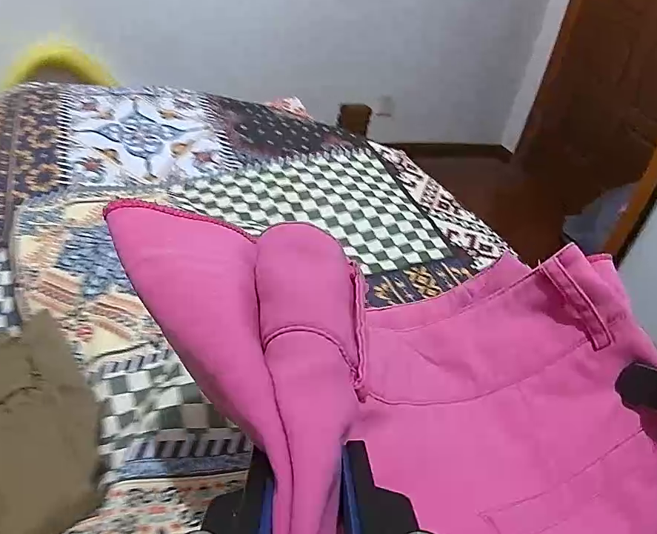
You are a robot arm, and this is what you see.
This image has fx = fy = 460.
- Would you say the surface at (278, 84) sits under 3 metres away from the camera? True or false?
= True.
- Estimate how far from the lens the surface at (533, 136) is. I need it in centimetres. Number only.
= 209.8
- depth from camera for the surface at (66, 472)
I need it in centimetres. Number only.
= 19.7
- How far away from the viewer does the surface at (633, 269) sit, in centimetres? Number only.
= 121.6
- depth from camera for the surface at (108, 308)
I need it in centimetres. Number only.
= 32.5
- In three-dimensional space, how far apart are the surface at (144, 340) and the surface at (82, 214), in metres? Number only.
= 0.194
